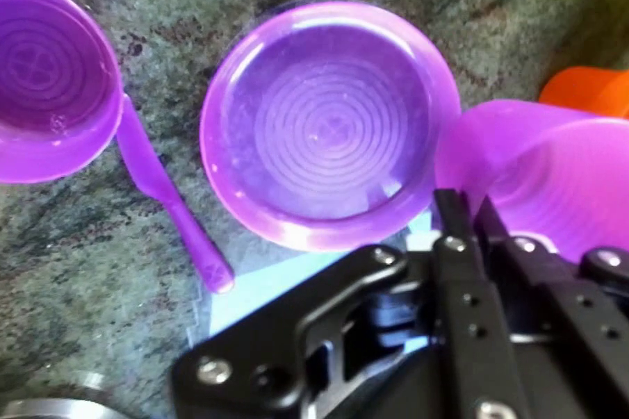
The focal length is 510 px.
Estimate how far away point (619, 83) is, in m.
0.30
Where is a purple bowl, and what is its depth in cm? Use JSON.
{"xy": [28, 64], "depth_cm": 31.5}
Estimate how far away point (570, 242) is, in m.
0.21
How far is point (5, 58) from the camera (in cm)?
31.2
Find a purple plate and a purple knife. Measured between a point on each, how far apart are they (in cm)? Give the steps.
Purple plate: at (327, 127), depth ≈ 37.2 cm
Purple knife: at (170, 204), depth ≈ 37.0 cm
Difference across the image ≈ 12.6 cm
Depth difference = 37.2 - 37.0 = 0.2 cm
Total distance = √(difference across the image² + depth difference²) = √(12.6² + 0.2²) = 12.6 cm
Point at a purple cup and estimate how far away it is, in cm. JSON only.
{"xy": [598, 175], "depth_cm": 20.0}
